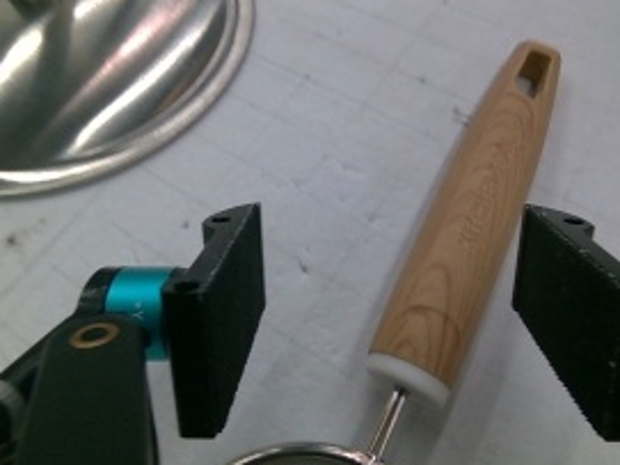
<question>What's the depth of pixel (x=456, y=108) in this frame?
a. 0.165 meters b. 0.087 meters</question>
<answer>a</answer>
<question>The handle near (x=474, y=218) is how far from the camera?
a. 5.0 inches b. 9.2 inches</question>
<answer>a</answer>
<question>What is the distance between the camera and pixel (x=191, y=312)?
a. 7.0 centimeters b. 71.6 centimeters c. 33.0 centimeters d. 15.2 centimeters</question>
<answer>a</answer>
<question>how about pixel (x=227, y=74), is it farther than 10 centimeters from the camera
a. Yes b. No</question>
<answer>a</answer>
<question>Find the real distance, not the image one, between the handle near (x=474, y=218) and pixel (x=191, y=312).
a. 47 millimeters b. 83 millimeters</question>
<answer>b</answer>
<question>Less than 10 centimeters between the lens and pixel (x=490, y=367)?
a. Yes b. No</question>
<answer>b</answer>
